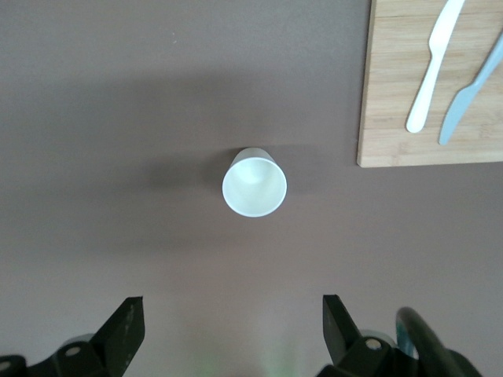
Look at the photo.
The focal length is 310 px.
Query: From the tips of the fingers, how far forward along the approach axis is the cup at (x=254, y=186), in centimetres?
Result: 27.7 centimetres
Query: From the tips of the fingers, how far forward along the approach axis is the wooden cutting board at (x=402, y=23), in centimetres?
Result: 22.1 centimetres
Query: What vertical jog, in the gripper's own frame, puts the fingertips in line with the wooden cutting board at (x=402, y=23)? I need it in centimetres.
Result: up by 23.3 centimetres
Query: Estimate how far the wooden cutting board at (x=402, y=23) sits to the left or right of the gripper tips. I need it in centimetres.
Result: right by 19.1 centimetres
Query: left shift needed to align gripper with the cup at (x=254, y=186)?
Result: no
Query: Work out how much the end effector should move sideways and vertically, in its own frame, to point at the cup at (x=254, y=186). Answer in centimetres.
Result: right by 1.5 centimetres and up by 3.3 centimetres
